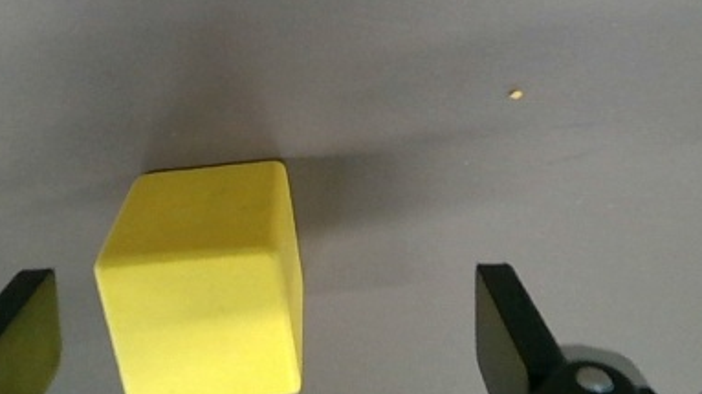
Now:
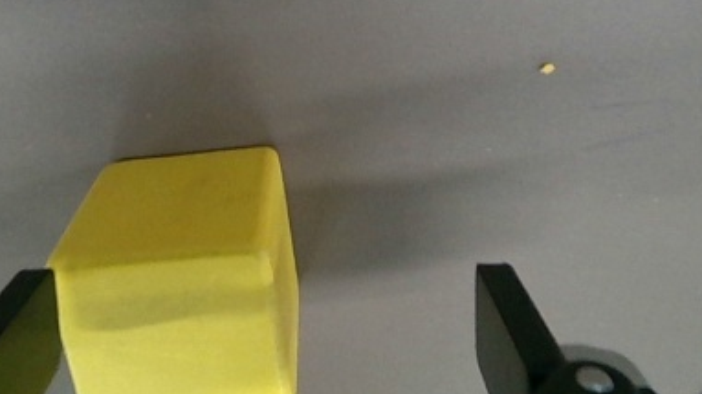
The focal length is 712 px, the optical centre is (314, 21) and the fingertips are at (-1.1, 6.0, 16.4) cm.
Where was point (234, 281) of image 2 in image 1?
[251, 276]
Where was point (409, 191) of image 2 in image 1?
[399, 195]
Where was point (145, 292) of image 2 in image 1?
[176, 285]
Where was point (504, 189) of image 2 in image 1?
[480, 196]
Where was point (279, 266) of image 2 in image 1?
[288, 263]
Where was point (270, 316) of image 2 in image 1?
[281, 304]
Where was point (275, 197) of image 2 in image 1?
[283, 204]
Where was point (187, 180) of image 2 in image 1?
[208, 190]
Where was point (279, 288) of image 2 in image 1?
[288, 281]
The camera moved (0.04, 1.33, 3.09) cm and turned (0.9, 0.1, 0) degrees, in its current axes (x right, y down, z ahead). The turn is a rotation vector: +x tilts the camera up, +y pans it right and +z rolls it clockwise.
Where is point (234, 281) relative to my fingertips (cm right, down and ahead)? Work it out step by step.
In image 1: (251, 276)
Lens distortion: small
Without the rotation = (251, 276) rotated by (-0.9, -0.1, 0) degrees = (249, 289)
Parallax in x = 249 - 234 = 15 px
Pixels from centre = 249 - 314 = -65 px
Depth = (focal length * move right - pixels from centre * move ahead) / parallax = (712 * 0.04 - (-65) * 3.09) / 15 = (28.48 - (-200.85)) / 15 = 229.33 / 15 = 15.3 cm
Right of the camera = (x - centre x) * depth / focal length = (234 - 314) * 15.3 / 712 = -1.7 cm
Down from the camera = (y - centre y) * depth / focal length = (281 - 21) * 15.3 / 712 = 5.6 cm
From the fingertips = (right, down, depth) - fingertips = (-1.7, 5.6, 15.3) - (-1.1, 6.0, 16.4) = (-0.6, -0.4, -1.1) cm
If I closed now, would that point be between the fingertips? yes
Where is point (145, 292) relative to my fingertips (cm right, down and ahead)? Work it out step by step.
In image 1: (176, 285)
Lens distortion: small
Without the rotation = (176, 285) rotated by (-0.9, -0.1, 0) degrees = (174, 298)
Parallax in x = 174 - 145 = 29 px
Pixels from centre = 174 - 314 = -140 px
Depth = (focal length * move right - pixels from centre * move ahead) / parallax = (712 * 0.04 - (-140) * 3.09) / 29 = (28.48 - (-432.6)) / 29 = 461.08 / 29 = 15.9 cm
Right of the camera = (x - centre x) * depth / focal length = (145 - 314) * 15.9 / 712 = -3.8 cm
Down from the camera = (y - centre y) * depth / focal length = (292 - 21) * 15.9 / 712 = 6.1 cm
From the fingertips = (right, down, depth) - fingertips = (-3.8, 6.1, 15.9) - (-1.1, 6.0, 16.4) = (-2.7, 0.1, -0.5) cm
If I closed now, would that point be between the fingertips? maybe
